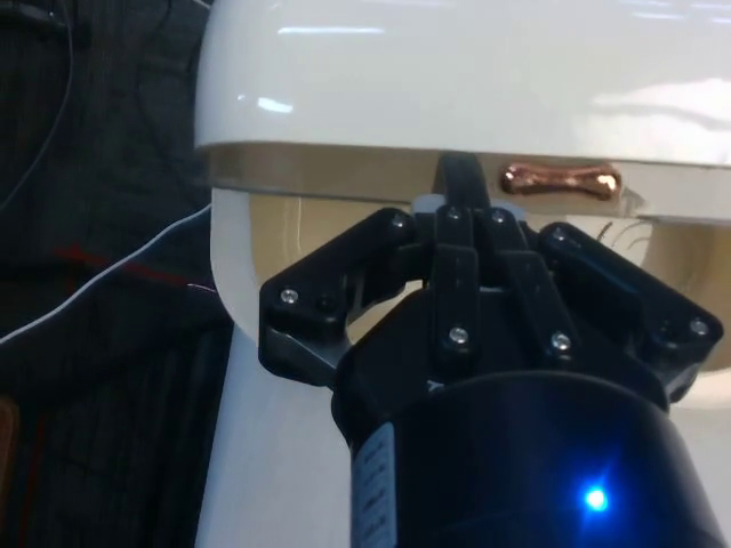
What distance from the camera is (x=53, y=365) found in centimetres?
146.3

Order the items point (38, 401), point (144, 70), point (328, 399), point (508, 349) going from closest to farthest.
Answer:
point (508, 349), point (328, 399), point (38, 401), point (144, 70)

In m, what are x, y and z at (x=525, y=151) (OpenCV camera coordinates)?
(0.057, -0.049, 0.252)

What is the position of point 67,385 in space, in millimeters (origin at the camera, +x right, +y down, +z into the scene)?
(-323, 107, 756)

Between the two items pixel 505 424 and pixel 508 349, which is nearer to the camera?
pixel 505 424

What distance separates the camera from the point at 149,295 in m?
1.415

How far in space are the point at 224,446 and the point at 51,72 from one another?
108.1 centimetres

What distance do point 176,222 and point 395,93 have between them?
1177 mm

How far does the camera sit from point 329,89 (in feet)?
0.845

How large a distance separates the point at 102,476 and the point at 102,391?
7.29 inches

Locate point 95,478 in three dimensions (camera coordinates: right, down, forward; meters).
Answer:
(-0.578, 0.410, 1.489)

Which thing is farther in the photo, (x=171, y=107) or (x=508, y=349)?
(x=171, y=107)

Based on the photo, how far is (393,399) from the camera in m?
0.139

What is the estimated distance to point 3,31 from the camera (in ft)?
4.478

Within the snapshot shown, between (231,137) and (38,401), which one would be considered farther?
(38,401)

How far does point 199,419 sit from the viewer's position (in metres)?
1.393

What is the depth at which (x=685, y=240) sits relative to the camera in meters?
0.502

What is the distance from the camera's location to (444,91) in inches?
9.92

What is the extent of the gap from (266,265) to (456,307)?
29.6 centimetres

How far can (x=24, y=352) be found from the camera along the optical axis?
4.806 feet

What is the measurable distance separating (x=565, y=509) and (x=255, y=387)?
476 millimetres

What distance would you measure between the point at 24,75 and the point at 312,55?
4.375ft

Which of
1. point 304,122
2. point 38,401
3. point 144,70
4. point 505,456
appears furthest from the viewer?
point 144,70
